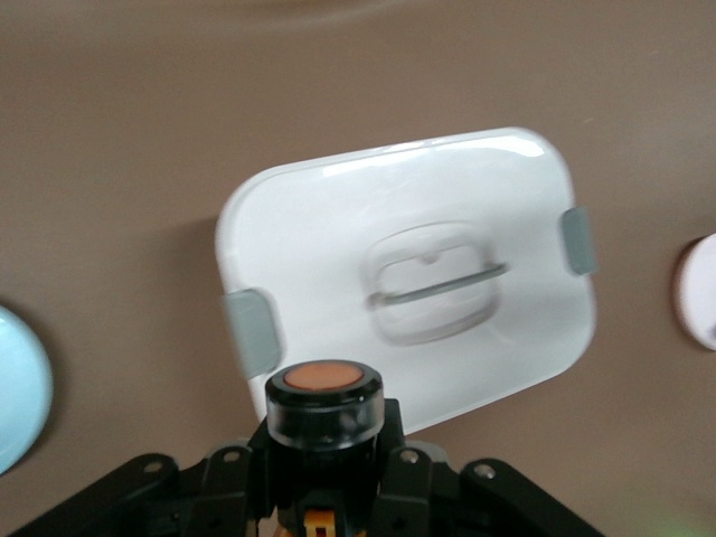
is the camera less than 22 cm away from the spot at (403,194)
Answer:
No
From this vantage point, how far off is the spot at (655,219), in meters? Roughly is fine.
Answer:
About 0.64 m
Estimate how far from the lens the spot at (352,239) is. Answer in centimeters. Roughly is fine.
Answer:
About 35 cm
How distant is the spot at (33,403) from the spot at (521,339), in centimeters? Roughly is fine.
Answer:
About 46 cm
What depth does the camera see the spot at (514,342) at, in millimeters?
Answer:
About 393 mm
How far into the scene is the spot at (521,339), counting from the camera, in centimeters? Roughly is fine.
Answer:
About 40 cm
